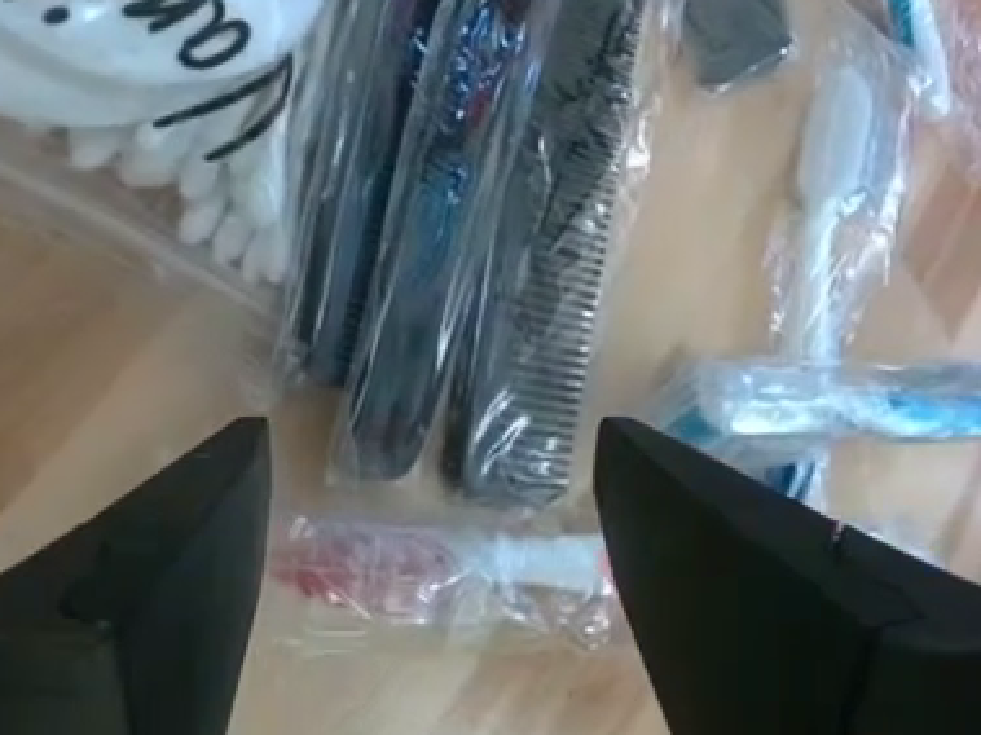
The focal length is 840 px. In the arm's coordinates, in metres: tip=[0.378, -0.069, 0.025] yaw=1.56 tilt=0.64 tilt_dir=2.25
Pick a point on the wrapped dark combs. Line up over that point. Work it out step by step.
Wrapped dark combs: pixel (459, 169)
Spot straight below the gripper: (347, 431)
Gap right in the image ~ 0.021 m
Gap up in the image ~ 0.043 m
Image right, in the arm's axes = (cos(yaw), sin(yaw)) = (cos(1.56), sin(1.56)) = (0.011, 1.000)
Image up, in the arm's axes = (-sin(yaw), cos(yaw)) = (-1.000, 0.011)
Move = gap right * image right + gap up * image up = 0.021 * (0.011, 1.000) + 0.043 * (-1.000, 0.011) = (-0.043, 0.021) m
Target = tip + move = (0.378, -0.069) + (-0.043, 0.021) = (0.335, -0.048) m
Length of the move = sqrt((-0.043)**2 + 0.021**2) = 0.048 m
Lined up before the move (within 0.02 m)? 0.048 >= 0.02, so no
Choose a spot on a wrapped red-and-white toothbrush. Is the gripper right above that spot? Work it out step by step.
Wrapped red-and-white toothbrush: pixel (441, 570)
Spot straight below the gripper: (347, 431)
Gap right in the image ~ 0.023 m
Gap up in the image ~ -0.028 m
Image right, in the arm's axes = (cos(yaw), sin(yaw)) = (cos(1.56), sin(1.56)) = (0.011, 1.000)
Image up, in the arm's axes = (-sin(yaw), cos(yaw)) = (-1.000, 0.011)
Move = gap right * image right + gap up * image up = 0.023 * (0.011, 1.000) + (-0.028) * (-1.000, 0.011) = (0.028, 0.023) m
Target = tip + move = (0.378, -0.069) + (0.028, 0.023) = (0.406, -0.046) m
Length of the move = sqrt(0.028**2 + 0.023**2) = 0.036 m
Lined up (within 0.02 m)? 0.036 >= 0.02, so no
